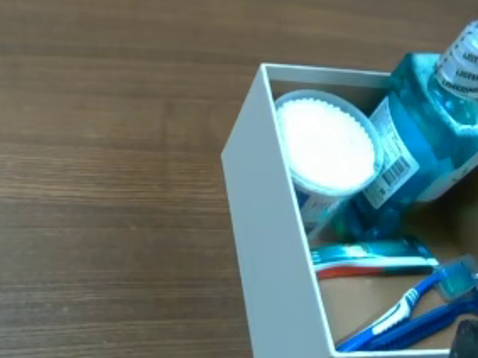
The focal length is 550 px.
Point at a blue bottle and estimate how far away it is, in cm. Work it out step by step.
Position in the image: (426, 117)
Edge pixels: (373, 115), (474, 152)
Span in the image = √((474 - 373)² + (152 - 115)²) = 108 px
Physical span ≈ 6.9 cm
Distance from the camera = focal length × physical span / span in the image = 550 × 6.9 / 108 = 35.1 cm
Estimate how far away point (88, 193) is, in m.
0.386
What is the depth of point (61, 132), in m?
0.412
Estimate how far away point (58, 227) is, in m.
0.367
